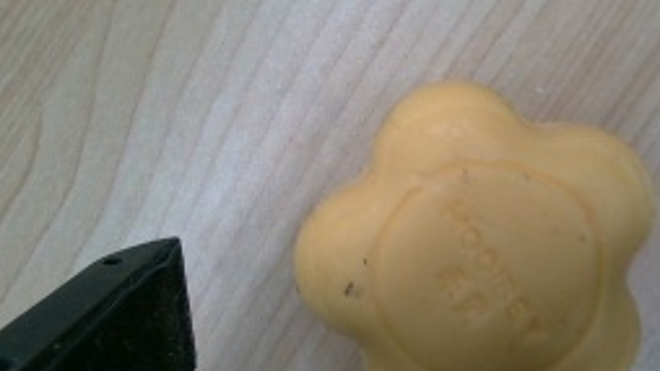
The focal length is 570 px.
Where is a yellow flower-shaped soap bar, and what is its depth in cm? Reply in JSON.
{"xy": [463, 255], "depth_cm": 9.2}
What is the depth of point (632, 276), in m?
0.126
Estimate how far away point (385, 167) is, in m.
0.096
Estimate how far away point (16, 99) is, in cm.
12.4
